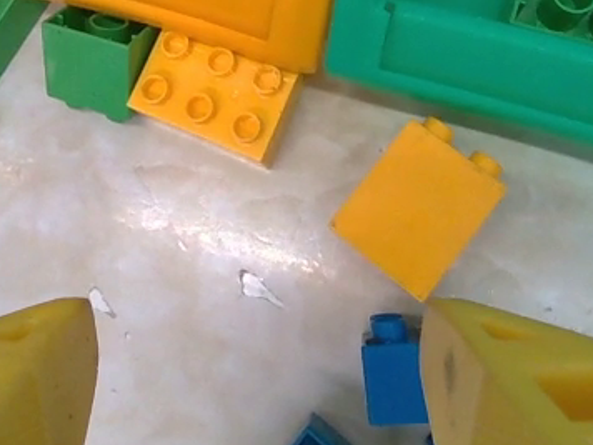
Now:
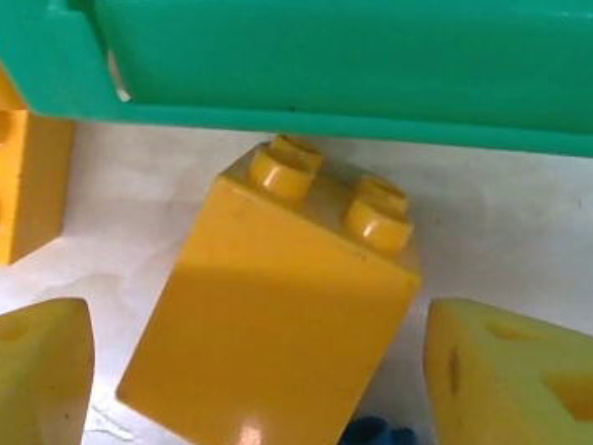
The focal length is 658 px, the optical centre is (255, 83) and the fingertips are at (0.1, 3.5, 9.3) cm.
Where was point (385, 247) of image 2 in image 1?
[490, 171]
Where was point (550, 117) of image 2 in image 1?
[583, 114]
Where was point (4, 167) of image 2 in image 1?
[273, 106]
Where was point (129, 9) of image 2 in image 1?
[409, 22]
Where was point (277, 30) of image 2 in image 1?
[470, 45]
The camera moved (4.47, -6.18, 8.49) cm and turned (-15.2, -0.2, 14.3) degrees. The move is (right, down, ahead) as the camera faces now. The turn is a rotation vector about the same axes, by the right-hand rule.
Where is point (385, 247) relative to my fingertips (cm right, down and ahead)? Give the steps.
In image 1: (490, 171)
Lens distortion: small
With the camera's turn undone = (490, 171) rotated by (15.2, 0.2, -14.3) degrees = (488, -65)
Disparity in y = -65 - 247 = -312 px
Pixels from centre = -65 - 83 = -148 px
Depth = (focal length · move down - pixels from centre · move ahead) / disparity = (658 · (-6.18) - (-148) · 8.49) / (-312) = (-4066.44 - (-1256.52)) / (-312) = -2809.92 / (-312) = 9.0 cm
Right of the camera = (x - centre x) · depth / focal length = (385 - 255) · 9.0 / 658 = 1.8 cm
Down from the camera = (y - centre y) · depth / focal length = (247 - 83) · 9.0 / 658 = 2.2 cm
Offset = (right, down, depth) - fingertips = (1.8, 2.2, 9.0) - (0.1, 3.5, 9.3) = (1.7, -1.3, -0.3) cm
Would closing now pinch that exact spot? maybe
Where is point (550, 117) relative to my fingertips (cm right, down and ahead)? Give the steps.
In image 1: (583, 114)
Lens distortion: small
With the camera's turn undone = (583, 114) rotated by (15.2, 0.2, -14.3) degrees = (574, -148)
Disparity in y = -148 - 117 = -265 px
Pixels from centre = -148 - 83 = -231 px
Depth = (focal length · move down - pixels from centre · move ahead) / disparity = (658 · (-6.18) - (-231) · 8.49) / (-265) = (-4066.44 - (-1961.19)) / (-265) = -2105.25 / (-265) = 7.9 cm
Right of the camera = (x - centre x) · depth / focal length = (550 - 255) · 7.9 / 658 = 3.5 cm
Down from the camera = (y - centre y) · depth / focal length = (117 - 83) · 7.9 / 658 = 0.4 cm
Offset = (right, down, depth) - fingertips = (3.5, 0.4, 7.9) - (0.1, 3.5, 9.3) = (3.4, -3.1, -1.4) cm
Would closing now pinch that exact spot? no
